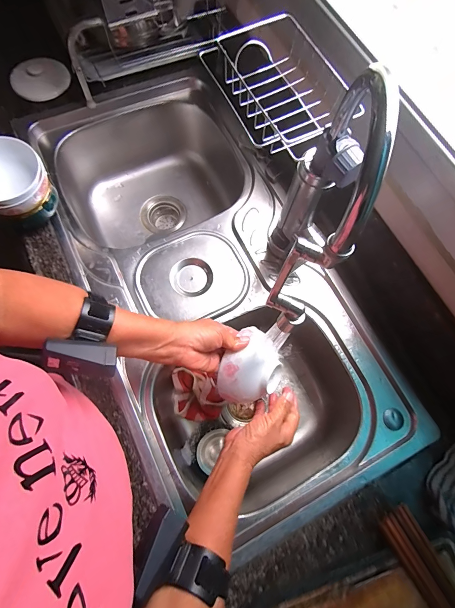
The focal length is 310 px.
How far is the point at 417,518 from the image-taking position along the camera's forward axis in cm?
43.5

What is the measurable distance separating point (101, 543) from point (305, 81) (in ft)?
1.765

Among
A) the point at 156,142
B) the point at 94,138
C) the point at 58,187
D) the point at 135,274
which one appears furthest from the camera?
the point at 156,142

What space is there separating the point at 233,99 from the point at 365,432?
0.519 meters

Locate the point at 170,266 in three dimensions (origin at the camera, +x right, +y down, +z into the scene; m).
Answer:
(-0.102, -0.068, 0.550)

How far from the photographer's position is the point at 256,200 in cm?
59.9

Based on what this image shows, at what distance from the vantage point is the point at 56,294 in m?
0.324

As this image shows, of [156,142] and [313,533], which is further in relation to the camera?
[156,142]

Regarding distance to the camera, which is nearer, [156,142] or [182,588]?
[182,588]

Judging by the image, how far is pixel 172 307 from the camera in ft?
1.729

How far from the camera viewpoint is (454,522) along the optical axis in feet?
1.363

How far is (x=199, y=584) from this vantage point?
0.285 meters

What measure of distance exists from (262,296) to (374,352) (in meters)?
0.213

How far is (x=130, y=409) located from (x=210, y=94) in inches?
26.31

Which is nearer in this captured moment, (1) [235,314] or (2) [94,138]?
(1) [235,314]

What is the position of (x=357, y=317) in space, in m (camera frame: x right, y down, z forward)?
(0.224, 0.024, 0.530)

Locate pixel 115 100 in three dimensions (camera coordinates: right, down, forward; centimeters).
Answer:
(-23.7, -43.2, 65.3)

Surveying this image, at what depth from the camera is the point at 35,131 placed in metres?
0.609

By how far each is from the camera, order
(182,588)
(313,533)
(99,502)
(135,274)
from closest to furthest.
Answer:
(99,502), (182,588), (313,533), (135,274)

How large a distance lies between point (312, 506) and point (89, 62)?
0.901 m

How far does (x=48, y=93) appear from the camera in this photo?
0.633 meters

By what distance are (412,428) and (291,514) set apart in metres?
0.230

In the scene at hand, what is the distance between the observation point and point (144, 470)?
0.441m
